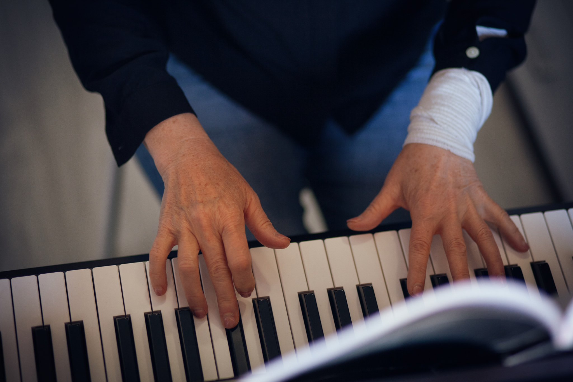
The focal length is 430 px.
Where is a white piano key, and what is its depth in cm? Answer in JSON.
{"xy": [273, 291], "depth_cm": 37.9}
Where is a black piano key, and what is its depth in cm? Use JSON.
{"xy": [266, 328], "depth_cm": 36.6}
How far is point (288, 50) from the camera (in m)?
0.540
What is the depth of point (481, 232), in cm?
41.6
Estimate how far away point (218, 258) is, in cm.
36.4
